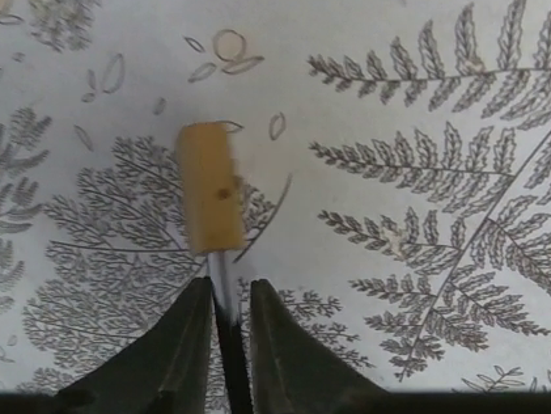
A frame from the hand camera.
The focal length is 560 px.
What's the z-distance of the tan stub @ (211, 186) from the camera (metres)? No need to be exact. Use a full sentence.
Seen from the camera, the tan stub @ (211, 186) lies at a depth of 0.14 meters.
Give me the range from the camera to the spot at pixel (219, 267). In metres, please. No need to be exact. Use a full sentence.
The depth of the spot at pixel (219, 267) is 0.14 meters.
Is the thin metal strip @ (237, 368) out past 0.07 meters from the camera? (Y/N)
Y
Could you estimate how far the spot at pixel (124, 281) is from the camera (metres)? No need to be exact. Use a full sentence.
The spot at pixel (124, 281) has a depth from the camera of 0.17 meters.
Taking 0.3 meters as the threshold, is the spot at pixel (172, 205) beyond it from the camera? (Y/N)
N
Please tell me the depth of the spot at pixel (397, 311) as seen from the camera. In metres, please. No need to be exact. Use a full sentence.
The spot at pixel (397, 311) sits 0.15 meters from the camera.
